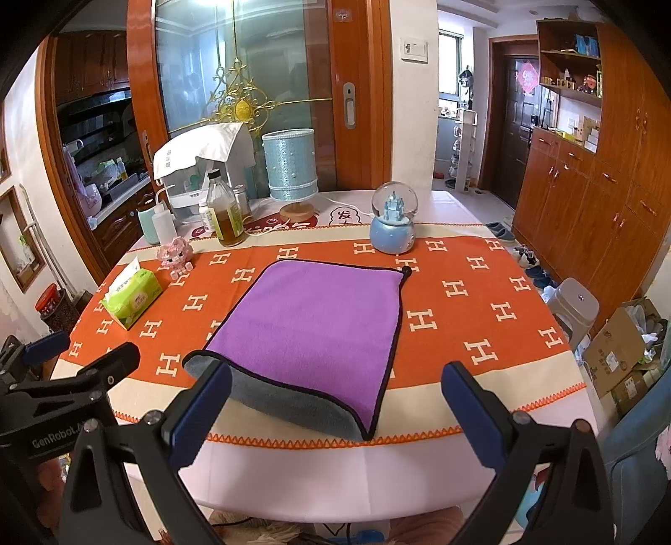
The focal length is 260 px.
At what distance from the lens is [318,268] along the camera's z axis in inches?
20.41

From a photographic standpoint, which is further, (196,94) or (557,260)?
(557,260)

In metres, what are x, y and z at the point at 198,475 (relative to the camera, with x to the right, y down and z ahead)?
(-0.181, 0.246, 0.233)

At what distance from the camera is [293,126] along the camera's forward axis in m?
0.735

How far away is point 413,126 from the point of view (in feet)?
2.314

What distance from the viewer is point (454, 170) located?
2.724 m

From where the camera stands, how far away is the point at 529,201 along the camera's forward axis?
1.625m

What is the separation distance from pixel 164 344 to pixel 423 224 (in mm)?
674

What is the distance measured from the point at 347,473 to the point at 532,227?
2.259m

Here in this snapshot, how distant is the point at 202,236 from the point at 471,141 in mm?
3101

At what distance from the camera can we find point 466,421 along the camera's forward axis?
0.290 feet

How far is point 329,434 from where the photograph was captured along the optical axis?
28.2 centimetres

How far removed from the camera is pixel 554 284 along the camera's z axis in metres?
1.380

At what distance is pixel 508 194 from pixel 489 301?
2.964 meters

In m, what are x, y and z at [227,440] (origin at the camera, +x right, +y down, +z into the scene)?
(-0.145, 0.203, 0.276)

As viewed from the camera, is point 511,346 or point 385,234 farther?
point 385,234

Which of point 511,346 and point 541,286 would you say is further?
point 541,286

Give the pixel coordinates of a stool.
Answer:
(574, 306)
